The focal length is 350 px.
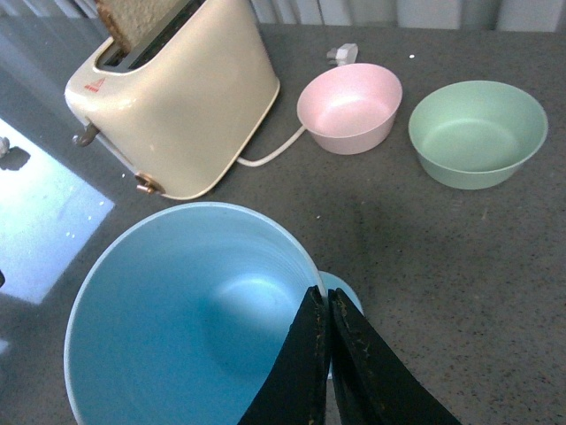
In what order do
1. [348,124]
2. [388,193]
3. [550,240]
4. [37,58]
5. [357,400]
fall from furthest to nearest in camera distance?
1. [37,58]
2. [348,124]
3. [388,193]
4. [550,240]
5. [357,400]

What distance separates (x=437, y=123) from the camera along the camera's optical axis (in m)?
0.385

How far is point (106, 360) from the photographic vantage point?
0.116 metres

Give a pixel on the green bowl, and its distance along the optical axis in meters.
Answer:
[478, 133], 0.371 meters

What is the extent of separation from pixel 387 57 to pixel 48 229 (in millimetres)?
538

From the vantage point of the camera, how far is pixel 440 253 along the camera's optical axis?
12.82 inches

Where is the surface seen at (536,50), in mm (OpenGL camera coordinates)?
(298, 195, -412)

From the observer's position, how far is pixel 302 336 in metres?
0.077

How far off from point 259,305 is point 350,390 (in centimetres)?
9.2

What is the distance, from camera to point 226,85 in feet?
1.263

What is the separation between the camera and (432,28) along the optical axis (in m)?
0.486

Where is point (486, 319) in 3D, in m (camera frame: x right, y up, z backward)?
(0.168, -0.085, -0.289)

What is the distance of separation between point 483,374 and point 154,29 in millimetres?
450

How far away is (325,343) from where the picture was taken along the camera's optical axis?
0.246 feet

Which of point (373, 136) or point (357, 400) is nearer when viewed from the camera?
point (357, 400)

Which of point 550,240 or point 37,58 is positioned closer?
point 550,240

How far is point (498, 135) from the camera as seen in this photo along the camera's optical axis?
0.362 metres

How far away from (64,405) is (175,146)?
0.982 ft

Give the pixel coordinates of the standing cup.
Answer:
(334, 282)
